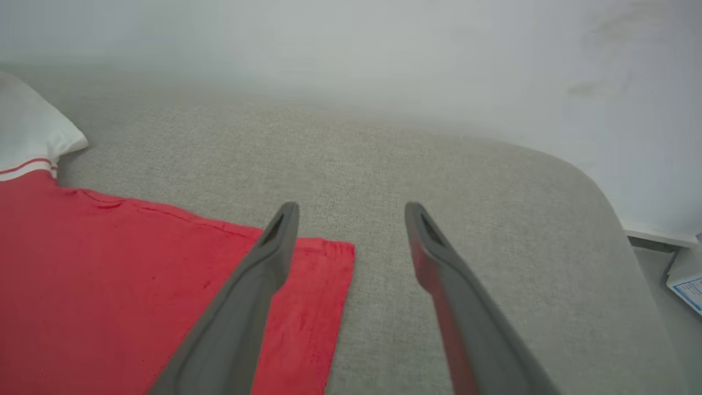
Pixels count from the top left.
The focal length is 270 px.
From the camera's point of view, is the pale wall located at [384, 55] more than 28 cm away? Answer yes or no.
yes
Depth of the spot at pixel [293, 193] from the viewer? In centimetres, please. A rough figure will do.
I'd say 25 cm.
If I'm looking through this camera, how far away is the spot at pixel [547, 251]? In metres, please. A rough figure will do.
0.24 m from the camera.
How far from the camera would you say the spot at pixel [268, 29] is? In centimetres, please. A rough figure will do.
42 cm.
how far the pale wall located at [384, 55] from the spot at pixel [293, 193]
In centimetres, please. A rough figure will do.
Close to 29 cm.
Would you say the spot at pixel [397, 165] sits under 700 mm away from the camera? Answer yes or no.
yes
